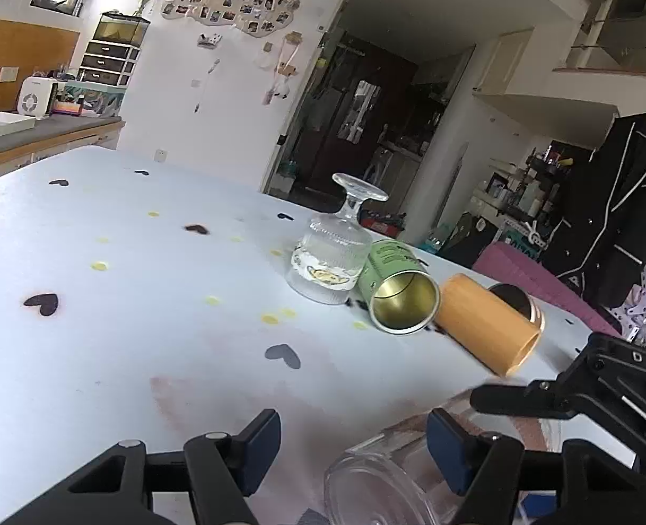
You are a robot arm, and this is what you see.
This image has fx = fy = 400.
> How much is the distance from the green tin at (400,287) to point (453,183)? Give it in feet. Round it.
~8 ft.
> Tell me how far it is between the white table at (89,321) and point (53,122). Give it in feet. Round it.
~7 ft.
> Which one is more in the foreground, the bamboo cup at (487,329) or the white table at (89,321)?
The white table.
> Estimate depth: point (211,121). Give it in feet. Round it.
~8 ft.
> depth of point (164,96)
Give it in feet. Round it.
~8 ft.
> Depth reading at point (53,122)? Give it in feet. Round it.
~5 ft.
